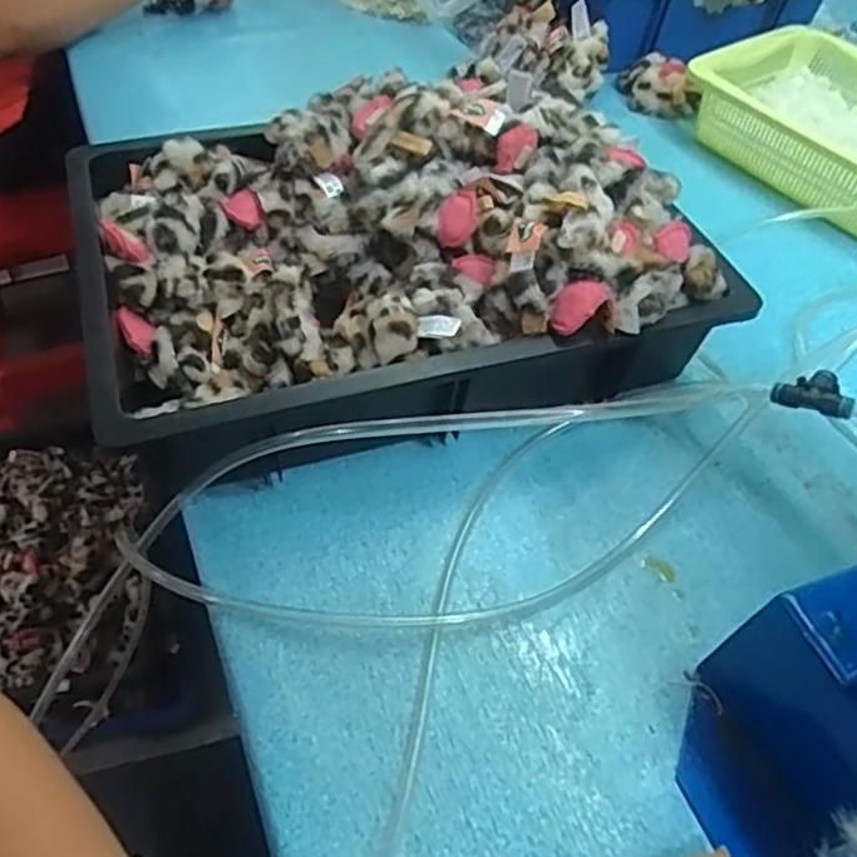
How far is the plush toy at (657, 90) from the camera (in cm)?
84.9
